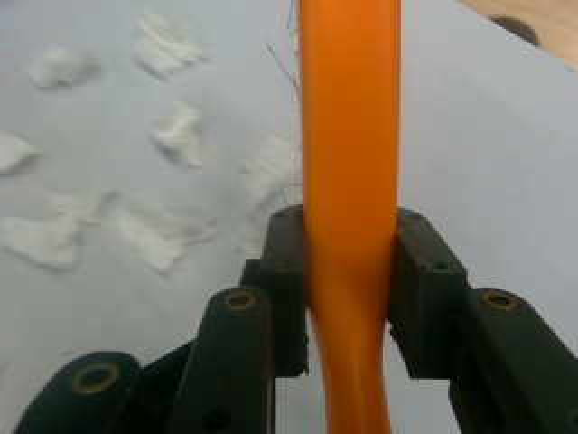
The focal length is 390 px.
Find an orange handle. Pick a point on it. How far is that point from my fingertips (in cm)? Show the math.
Where the fingertips would meet: pixel (341, 239), depth ≈ 11.2 cm
Orange handle: pixel (349, 28), depth ≈ 7.9 cm
Forward = object depth − fingertip depth = 7.9 − 11.2 = -3.3 cm
Right of the fingertips ≈ -0.1 cm
Down from the fingertips ≈ -4.5 cm
Straight-line distance = √(forward² + right² + down²) = √((-3.3)² + (-0.1)² + (-4.5)²) = 5.6 cm
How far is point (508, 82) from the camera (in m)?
0.27
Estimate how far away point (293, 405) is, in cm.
19.4
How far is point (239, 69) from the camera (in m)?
0.27
